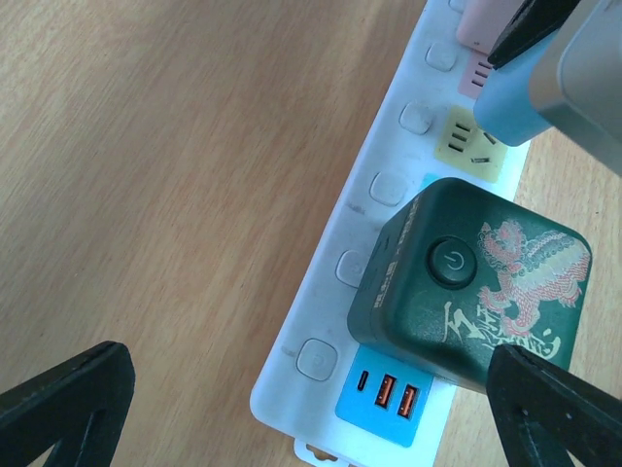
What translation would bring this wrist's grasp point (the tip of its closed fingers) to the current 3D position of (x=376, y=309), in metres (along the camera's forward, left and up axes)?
(0.019, -0.020, 0.010)

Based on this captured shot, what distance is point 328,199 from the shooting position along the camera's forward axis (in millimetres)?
208

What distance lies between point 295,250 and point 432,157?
0.083 metres

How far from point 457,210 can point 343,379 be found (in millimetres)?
84

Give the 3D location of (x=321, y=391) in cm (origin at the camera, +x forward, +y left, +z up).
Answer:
(15.4, -0.5, -6.5)

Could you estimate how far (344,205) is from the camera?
0.176 meters

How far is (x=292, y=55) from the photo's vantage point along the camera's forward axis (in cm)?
23.0

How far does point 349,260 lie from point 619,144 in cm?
11.3

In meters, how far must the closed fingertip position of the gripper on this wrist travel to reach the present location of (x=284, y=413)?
0.069

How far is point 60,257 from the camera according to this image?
0.190 m

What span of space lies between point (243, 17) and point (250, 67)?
0.120ft

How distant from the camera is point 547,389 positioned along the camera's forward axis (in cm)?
7.1

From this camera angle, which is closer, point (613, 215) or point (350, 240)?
point (350, 240)

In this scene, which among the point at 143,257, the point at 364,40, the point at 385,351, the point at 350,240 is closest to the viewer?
the point at 385,351

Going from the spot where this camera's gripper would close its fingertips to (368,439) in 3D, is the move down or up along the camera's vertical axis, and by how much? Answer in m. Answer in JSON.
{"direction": "down", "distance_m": 0.049}

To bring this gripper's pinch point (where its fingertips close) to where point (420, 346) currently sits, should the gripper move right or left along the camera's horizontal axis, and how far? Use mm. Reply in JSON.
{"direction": "right", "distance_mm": 30}

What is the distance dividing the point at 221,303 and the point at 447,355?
11.8 cm

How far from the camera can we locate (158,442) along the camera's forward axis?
0.562 feet

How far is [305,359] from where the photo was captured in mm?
156

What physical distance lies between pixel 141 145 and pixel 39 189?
0.185 ft

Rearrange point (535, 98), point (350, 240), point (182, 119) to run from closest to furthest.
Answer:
point (535, 98)
point (350, 240)
point (182, 119)

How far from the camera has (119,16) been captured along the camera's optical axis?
229 millimetres

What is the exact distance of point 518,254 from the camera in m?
0.113

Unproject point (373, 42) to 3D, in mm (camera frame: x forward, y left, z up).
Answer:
(238, -41, 118)

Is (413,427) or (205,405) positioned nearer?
(413,427)

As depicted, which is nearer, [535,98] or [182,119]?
[535,98]

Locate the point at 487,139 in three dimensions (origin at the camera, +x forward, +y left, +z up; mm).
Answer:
(191, -91, 46)
